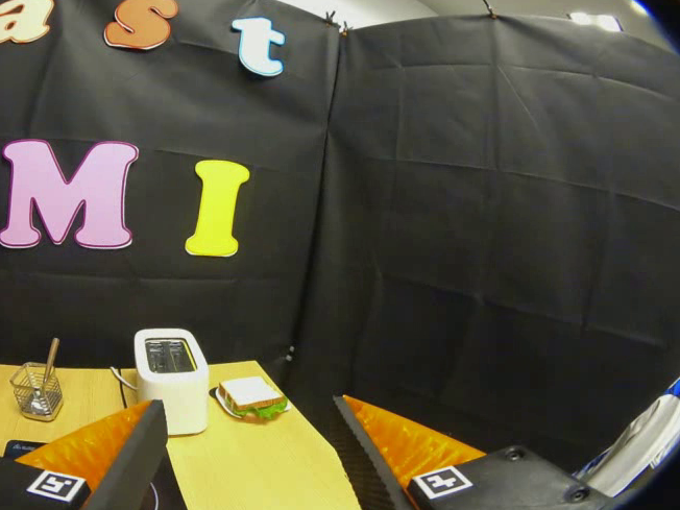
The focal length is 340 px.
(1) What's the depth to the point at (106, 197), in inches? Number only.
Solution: 29.0
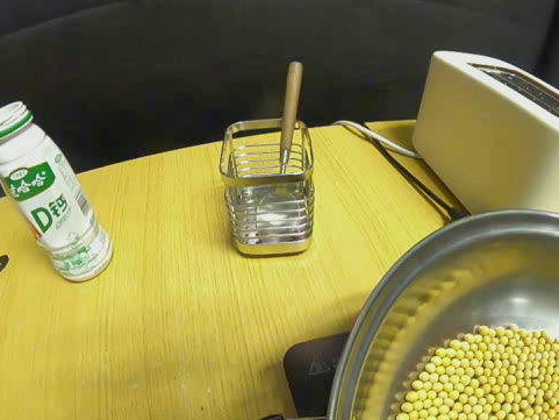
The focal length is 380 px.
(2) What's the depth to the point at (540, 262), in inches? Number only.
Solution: 7.8
